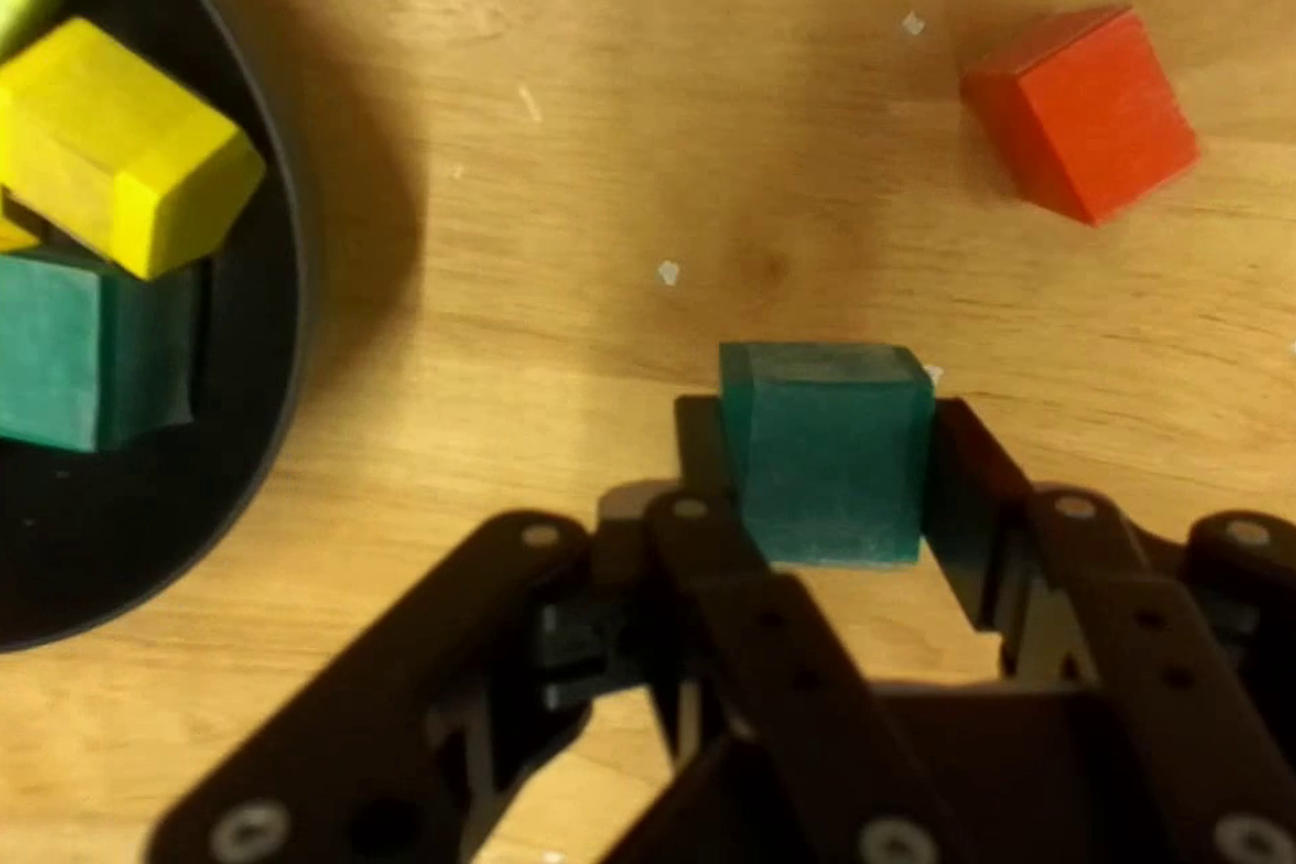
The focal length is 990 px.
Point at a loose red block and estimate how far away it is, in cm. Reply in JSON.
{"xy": [1089, 125], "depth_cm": 20.0}
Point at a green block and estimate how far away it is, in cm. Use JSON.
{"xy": [829, 472], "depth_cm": 15.9}
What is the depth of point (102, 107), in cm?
19.8
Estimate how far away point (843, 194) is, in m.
0.243
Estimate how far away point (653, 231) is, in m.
0.246
